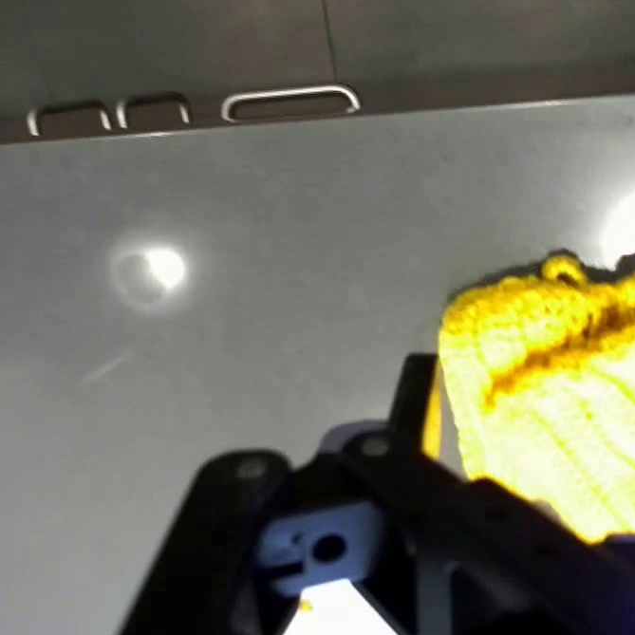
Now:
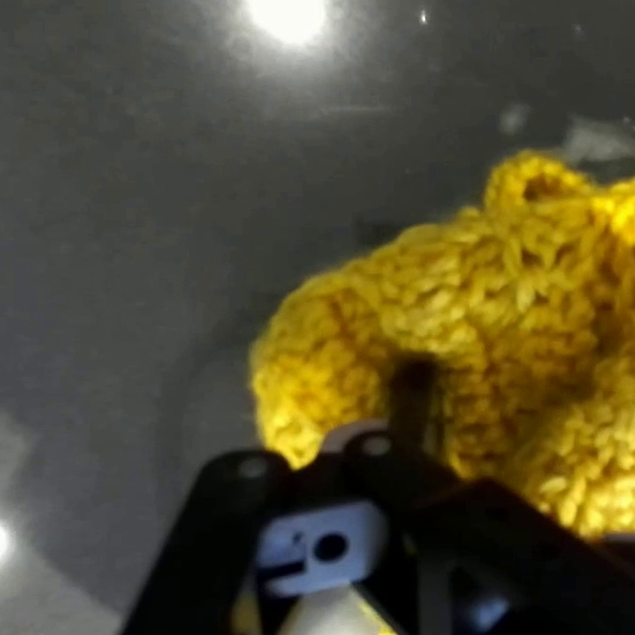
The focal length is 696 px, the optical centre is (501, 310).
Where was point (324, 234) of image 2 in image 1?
[479, 249]
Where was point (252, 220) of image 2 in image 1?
[453, 235]
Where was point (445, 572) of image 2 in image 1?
on the gripper
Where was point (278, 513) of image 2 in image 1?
on the gripper
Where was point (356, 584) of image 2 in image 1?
on the gripper
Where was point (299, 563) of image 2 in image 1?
on the gripper
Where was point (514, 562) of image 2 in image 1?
on the gripper
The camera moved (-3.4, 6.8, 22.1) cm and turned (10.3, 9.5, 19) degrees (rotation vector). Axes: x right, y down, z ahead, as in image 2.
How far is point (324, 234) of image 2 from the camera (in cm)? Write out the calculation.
In image 1: (479, 249)
Lens distortion: small
With the camera's turn undone = (479, 249) rotated by (-10.3, -9.5, -19) degrees = (365, 403)
Disparity in y = 403 - 234 = 169 px
Pixels from centre = 403 - 310 = 93 px
Depth = (focal length * move down - pixels from centre * move ahead) / disparity = (696 * 6.8 - 93 * 22.1) / 169 = (4732.8 - 2055.3) / 169 = 2677.5 / 169 = 15.8 cm
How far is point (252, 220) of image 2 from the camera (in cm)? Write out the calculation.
In image 1: (453, 235)
Lens distortion: small
With the camera's turn undone = (453, 235) rotated by (-10.3, -9.5, -19) degrees = (335, 398)
Disparity in y = 398 - 220 = 178 px
Pixels from centre = 398 - 310 = 88 px
Depth = (focal length * move down - pixels from centre * move ahead) / disparity = (696 * 6.8 - 88 * 22.1) / 178 = (4732.8 - 1944.8) / 178 = 2788 / 178 = 15.7 cm
